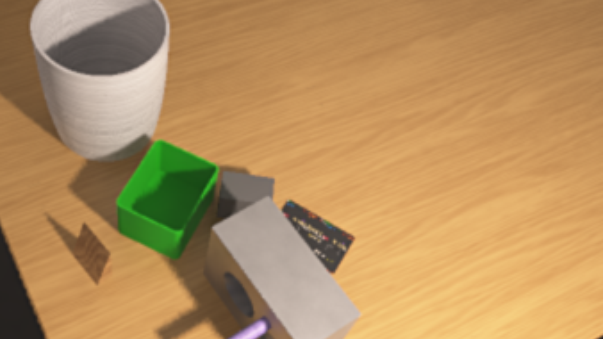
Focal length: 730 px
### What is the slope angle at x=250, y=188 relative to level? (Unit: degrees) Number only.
0

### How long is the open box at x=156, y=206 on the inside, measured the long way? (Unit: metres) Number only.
0.087

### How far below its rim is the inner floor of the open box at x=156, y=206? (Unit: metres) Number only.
0.058

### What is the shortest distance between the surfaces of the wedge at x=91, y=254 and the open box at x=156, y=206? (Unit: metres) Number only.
0.034

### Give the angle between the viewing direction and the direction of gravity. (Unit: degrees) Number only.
34

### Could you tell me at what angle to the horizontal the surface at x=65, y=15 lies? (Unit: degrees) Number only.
89

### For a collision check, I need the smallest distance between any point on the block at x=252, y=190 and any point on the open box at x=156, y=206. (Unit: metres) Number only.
0.006

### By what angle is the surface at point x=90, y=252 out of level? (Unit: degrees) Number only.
70

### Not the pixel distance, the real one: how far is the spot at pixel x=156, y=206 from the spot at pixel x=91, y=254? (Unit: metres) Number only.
0.098

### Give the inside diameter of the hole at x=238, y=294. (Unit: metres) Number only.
0.050

